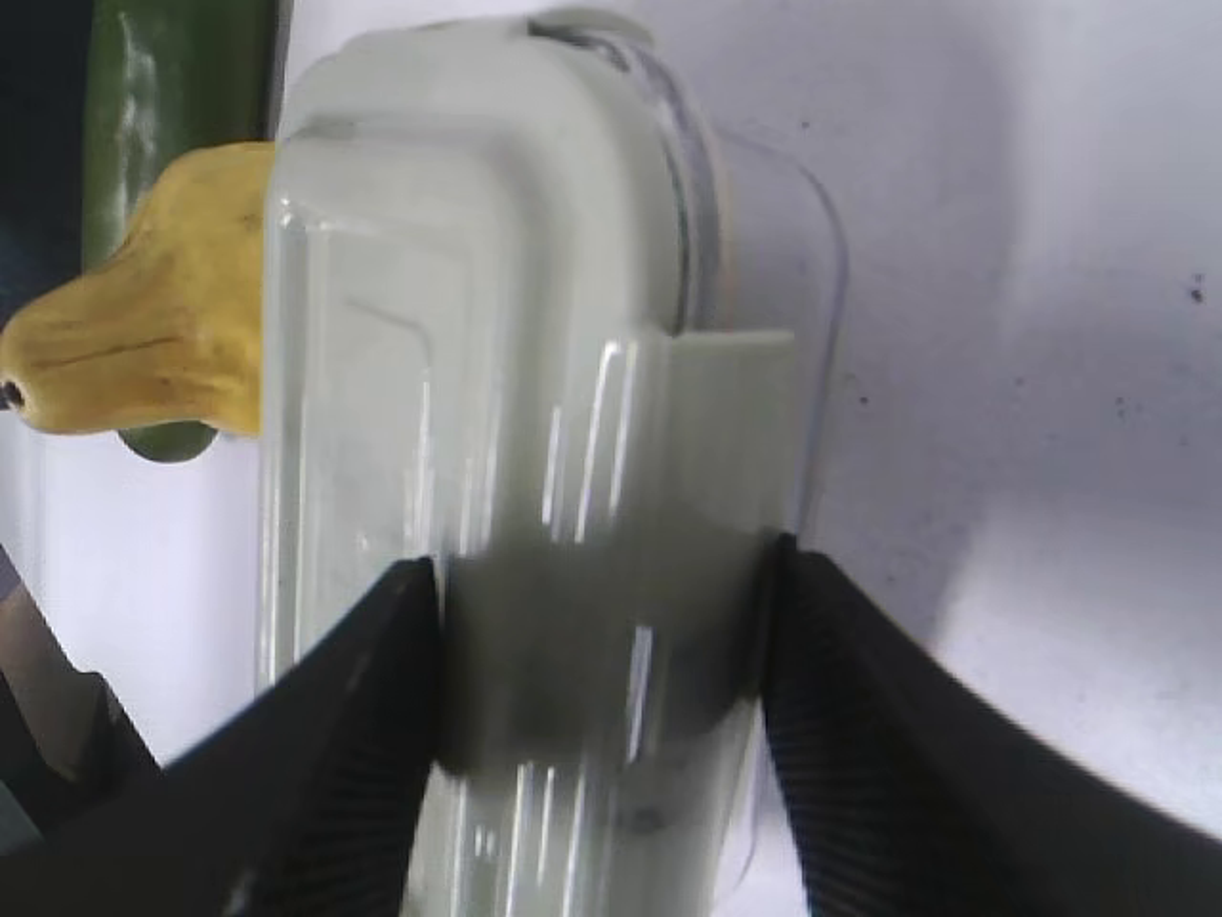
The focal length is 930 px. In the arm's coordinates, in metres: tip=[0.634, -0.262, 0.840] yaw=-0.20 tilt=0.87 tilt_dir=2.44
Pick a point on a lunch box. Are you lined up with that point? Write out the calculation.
Lunch box: pixel (518, 344)
Spot straight below the gripper: (606, 620)
Offset right in the image ~ 0.006 m, ignoring height (the point only appears left of the landing spot because of the viewpoint)
Offset up in the image ~ 0.035 m
Image right, in the arm's axes = (cos(yaw), sin(yaw)) = (cos(-0.20), sin(-0.20)) = (0.980, -0.199)
Image up, in the arm's axes = (-sin(yaw), cos(yaw)) = (0.199, 0.980)
Move = offset right * image right + offset up * image up = 0.006 * (0.980, -0.199) + 0.035 * (0.199, 0.980) = (0.013, 0.033) m
New position = tip + move = (0.634, -0.262) + (0.013, 0.033) = (0.647, -0.229) m
Length of the move = sqrt(0.013**2 + 0.033**2) = 0.035 m
Lined up (within 0.02 m)? 0.035 >= 0.02, so no
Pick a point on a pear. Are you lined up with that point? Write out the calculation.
Pear: pixel (144, 325)
Spot straight below the gripper: (606, 620)
Offset right in the image ~ -0.117 m
Offset up in the image ~ 0.042 m
Image right, in the arm's axes = (cos(yaw), sin(yaw)) = (cos(-0.20), sin(-0.20)) = (0.980, -0.199)
Image up, in the arm's axes = (-sin(yaw), cos(yaw)) = (0.199, 0.980)
Move = offset right * image right + offset up * image up = -0.117 * (0.980, -0.199) + 0.042 * (0.199, 0.980) = (-0.106, 0.064) m
New position = tip + move = (0.634, -0.262) + (-0.106, 0.064) = (0.528, -0.198) m
Length of the move = sqrt((-0.106)**2 + 0.064**2) = 0.124 m
Lined up (within 0.02 m)? 0.124 >= 0.02, so no
